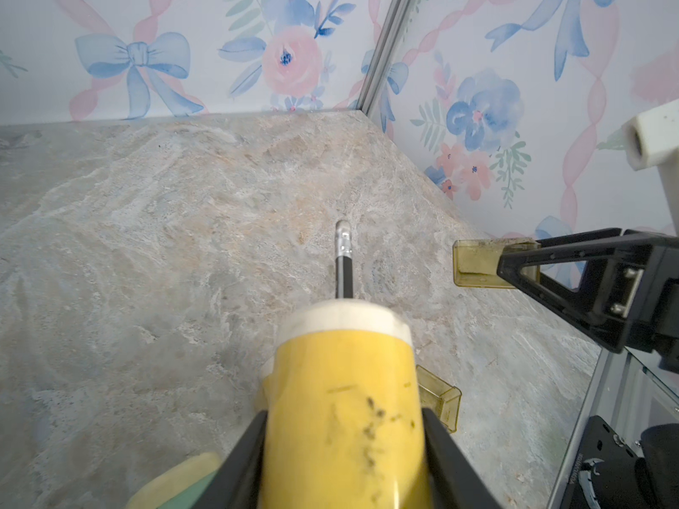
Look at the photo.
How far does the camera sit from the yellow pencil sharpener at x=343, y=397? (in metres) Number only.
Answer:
0.072
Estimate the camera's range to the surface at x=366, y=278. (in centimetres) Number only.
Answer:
42.2
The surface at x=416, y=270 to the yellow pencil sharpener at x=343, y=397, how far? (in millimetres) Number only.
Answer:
413
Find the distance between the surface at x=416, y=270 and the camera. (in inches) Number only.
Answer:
18.3
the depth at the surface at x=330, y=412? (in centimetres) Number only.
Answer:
7.1
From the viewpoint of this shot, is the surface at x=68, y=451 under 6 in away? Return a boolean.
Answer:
False
